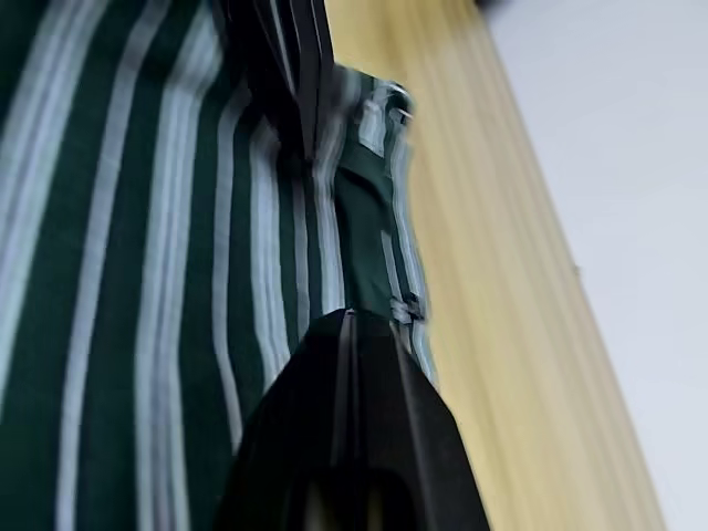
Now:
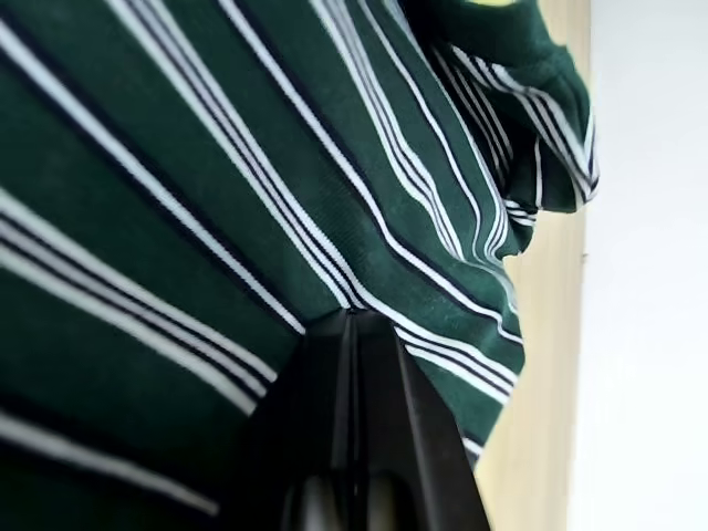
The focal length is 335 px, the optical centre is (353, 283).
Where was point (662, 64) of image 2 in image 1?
[561, 93]
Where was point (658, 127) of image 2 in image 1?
[579, 148]
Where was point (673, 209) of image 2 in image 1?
[623, 216]
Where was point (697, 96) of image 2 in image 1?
[604, 110]
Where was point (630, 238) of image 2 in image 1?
[594, 253]
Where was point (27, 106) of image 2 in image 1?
out of view
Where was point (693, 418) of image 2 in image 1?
out of view
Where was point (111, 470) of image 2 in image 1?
out of view
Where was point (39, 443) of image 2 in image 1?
out of view
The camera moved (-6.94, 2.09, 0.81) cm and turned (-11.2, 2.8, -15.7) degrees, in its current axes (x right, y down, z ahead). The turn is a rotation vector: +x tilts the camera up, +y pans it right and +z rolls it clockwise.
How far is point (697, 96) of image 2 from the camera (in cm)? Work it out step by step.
Same point in image 1: (604, 110)
Lens distortion: too large to triangulate
Depth by eye ~ 47.2 cm
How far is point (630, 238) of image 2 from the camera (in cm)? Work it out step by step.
Same point in image 1: (594, 253)
Lens distortion: small
With the camera's turn undone = (594, 253) rotated by (11.2, -2.8, 15.7) degrees = (582, 252)
Shift in x = 582 - 630 = -48 px
Pixels from centre = 582 - 353 = 229 px
Depth = (focal length * move right - pixels from centre * move ahead) / shift = (335 * (-6.94) - 229 * 0.81) / (-48) = (-2324.9 - 185.49) / (-48) = -2510.39 / (-48) = 52.3 cm
